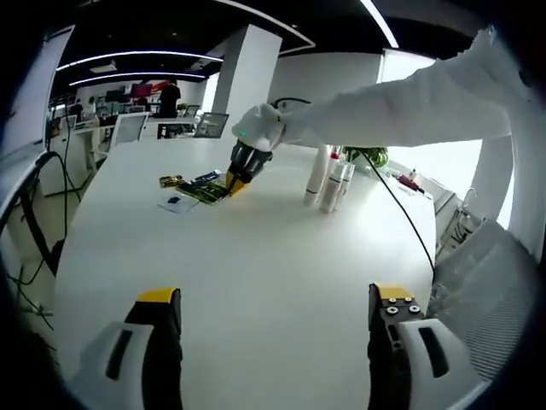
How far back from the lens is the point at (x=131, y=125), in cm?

108.5 centimetres.

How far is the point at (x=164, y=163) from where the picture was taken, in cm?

48.1 centimetres.

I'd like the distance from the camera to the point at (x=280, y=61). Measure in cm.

317.5 centimetres.

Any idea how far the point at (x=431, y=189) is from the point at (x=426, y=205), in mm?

1495 millimetres.

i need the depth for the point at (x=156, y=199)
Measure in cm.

30.4 centimetres.

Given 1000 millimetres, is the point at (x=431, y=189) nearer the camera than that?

No.

